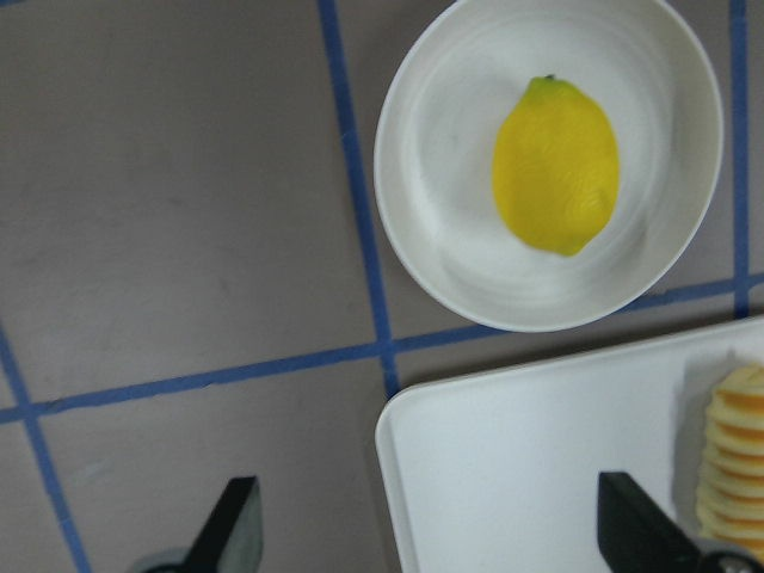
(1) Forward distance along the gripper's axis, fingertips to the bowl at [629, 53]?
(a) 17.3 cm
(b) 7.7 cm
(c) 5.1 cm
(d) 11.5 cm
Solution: (a)
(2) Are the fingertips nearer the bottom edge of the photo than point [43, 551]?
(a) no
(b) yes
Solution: (a)
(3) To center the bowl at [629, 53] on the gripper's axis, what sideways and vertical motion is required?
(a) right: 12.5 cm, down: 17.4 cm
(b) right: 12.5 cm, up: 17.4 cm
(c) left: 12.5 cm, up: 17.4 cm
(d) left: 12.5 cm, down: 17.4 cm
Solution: (b)
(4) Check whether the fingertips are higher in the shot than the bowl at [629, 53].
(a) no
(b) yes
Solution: (a)
